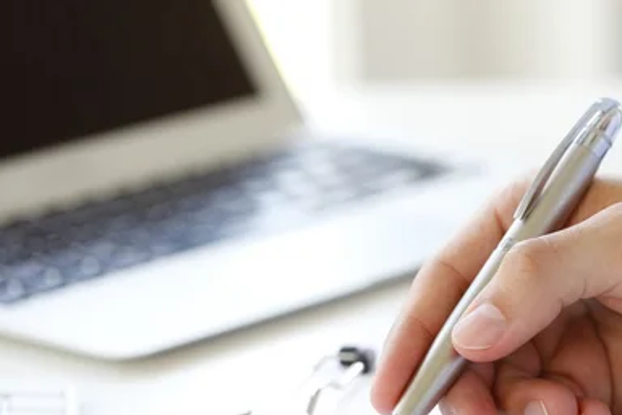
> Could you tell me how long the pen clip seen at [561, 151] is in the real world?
1.8 inches
